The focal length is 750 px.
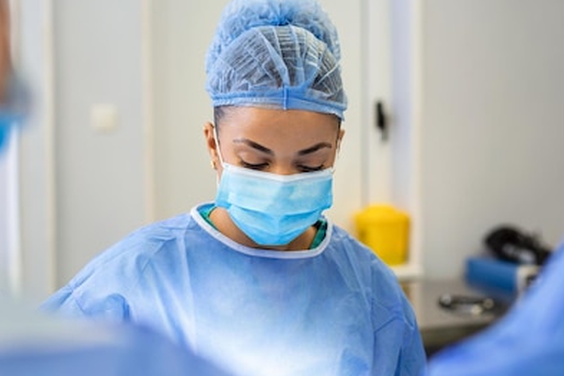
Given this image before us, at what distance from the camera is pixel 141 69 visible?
231cm

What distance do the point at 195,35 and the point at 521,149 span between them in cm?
137

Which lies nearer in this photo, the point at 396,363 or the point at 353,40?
the point at 396,363

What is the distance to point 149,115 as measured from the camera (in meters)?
2.32

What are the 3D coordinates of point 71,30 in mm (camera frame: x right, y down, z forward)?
(-641, -478, 2252)

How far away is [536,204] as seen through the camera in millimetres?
2984

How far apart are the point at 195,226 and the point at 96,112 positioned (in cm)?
119

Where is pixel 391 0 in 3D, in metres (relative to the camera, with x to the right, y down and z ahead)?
(0.40, -0.69, 2.76)

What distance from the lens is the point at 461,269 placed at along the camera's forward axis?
2.87 m

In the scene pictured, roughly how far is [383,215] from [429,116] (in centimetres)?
42

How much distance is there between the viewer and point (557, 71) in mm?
2971

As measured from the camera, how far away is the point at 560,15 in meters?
2.95

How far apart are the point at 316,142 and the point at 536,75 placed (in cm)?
201

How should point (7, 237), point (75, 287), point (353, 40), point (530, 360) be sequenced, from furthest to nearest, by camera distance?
point (353, 40), point (7, 237), point (75, 287), point (530, 360)

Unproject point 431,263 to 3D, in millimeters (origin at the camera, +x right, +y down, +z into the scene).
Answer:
(560, 283, 2822)

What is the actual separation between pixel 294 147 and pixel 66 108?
128 cm

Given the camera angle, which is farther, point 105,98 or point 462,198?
point 462,198

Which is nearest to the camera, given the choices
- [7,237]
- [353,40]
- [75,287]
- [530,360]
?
[530,360]

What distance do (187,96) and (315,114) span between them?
1.28m

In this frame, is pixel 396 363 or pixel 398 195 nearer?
pixel 396 363

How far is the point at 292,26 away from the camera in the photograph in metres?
1.21

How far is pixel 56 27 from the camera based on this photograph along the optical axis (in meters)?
2.24

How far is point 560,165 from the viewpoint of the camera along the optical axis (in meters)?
3.02
